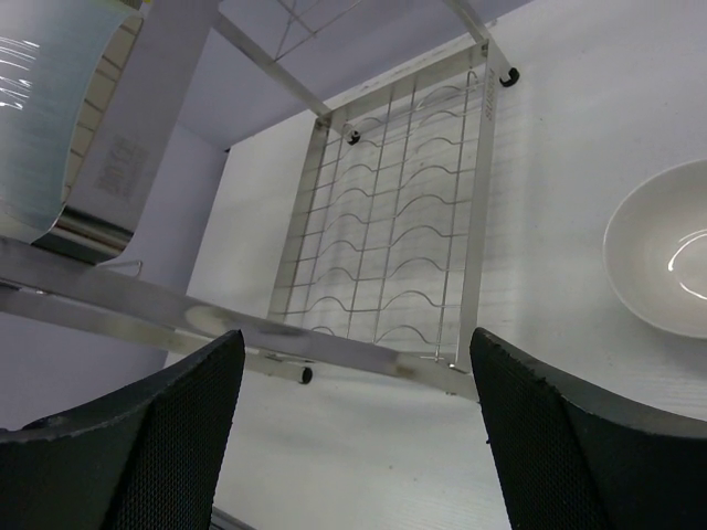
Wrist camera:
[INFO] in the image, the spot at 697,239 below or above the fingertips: above
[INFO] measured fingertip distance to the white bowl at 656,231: 0.27m
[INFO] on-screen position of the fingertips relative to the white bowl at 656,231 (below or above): below
